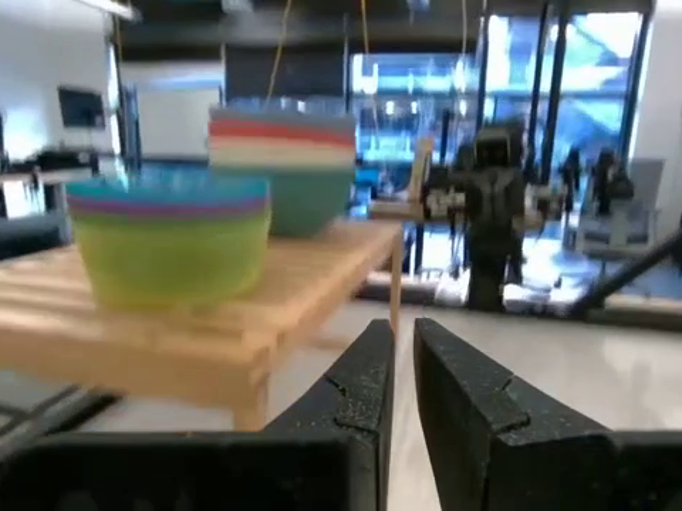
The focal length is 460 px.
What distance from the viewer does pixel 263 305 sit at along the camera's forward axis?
281 mm

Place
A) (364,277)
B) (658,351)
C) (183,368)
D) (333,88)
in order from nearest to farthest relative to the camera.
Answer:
(183,368) < (364,277) < (658,351) < (333,88)

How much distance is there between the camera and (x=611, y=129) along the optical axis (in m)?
3.498

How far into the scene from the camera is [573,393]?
1.742 feet

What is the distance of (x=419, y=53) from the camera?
3.753 m

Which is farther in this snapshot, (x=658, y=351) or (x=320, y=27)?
(x=320, y=27)

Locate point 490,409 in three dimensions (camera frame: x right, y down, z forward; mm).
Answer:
(21, 21, 63)

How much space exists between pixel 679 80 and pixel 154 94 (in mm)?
4296

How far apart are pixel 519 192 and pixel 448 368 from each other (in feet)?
1.733

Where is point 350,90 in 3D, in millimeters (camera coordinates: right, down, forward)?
(82, -1417, 3949)

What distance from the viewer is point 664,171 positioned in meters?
3.353

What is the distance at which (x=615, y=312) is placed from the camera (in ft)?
2.441

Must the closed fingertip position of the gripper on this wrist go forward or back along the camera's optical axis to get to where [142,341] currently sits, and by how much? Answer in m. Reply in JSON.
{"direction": "forward", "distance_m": 0.122}

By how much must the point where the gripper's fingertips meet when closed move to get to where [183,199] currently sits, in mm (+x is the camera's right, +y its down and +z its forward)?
(-98, -50, 139)

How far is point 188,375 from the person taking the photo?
0.728 ft

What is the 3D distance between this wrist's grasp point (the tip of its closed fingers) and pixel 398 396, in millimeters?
440

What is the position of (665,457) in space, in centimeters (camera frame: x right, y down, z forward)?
(2.5, 1.6, 3.4)

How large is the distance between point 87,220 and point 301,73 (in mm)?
4093

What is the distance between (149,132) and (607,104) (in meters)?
3.905

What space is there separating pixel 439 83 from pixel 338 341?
3.554m

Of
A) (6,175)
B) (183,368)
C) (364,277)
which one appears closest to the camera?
(183,368)

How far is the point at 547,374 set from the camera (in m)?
0.577

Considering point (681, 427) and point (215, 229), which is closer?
point (215, 229)

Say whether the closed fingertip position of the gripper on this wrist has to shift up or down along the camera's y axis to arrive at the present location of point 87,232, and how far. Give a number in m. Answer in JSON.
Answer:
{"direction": "up", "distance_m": 0.033}

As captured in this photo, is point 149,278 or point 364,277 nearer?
point 149,278

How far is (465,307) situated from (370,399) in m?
0.758

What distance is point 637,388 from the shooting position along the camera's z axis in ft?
1.784
